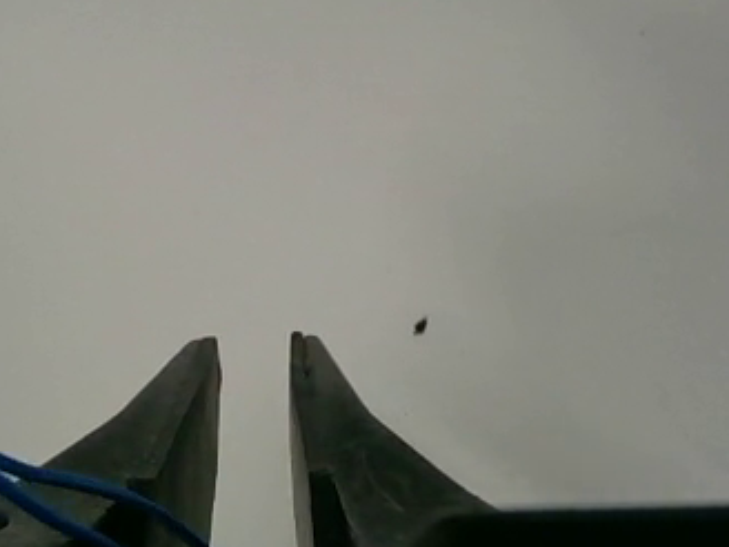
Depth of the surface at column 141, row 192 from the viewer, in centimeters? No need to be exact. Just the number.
30
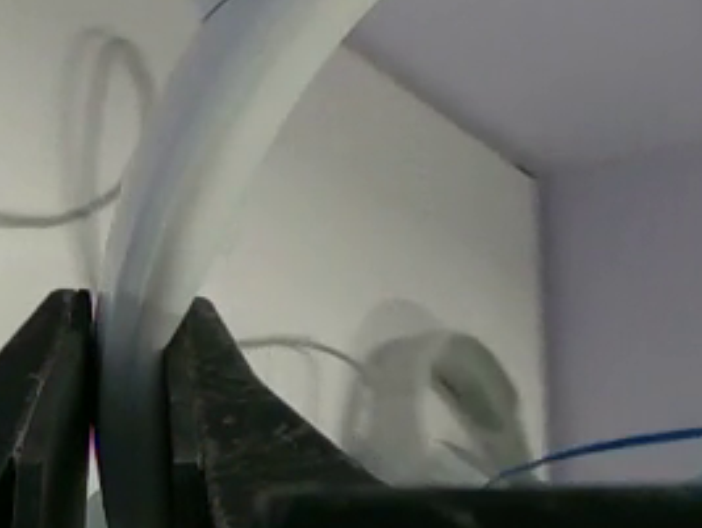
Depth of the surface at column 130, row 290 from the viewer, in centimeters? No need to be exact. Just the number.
12
